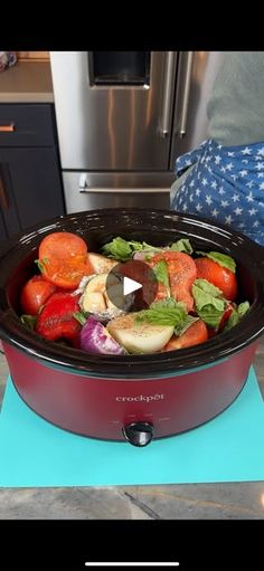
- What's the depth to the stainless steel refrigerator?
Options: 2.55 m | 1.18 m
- 2.55 m
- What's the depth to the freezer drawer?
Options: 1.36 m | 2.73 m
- 2.73 m
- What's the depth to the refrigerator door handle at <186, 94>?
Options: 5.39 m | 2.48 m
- 2.48 m
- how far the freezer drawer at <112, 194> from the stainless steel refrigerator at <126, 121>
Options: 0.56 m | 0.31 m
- 0.31 m
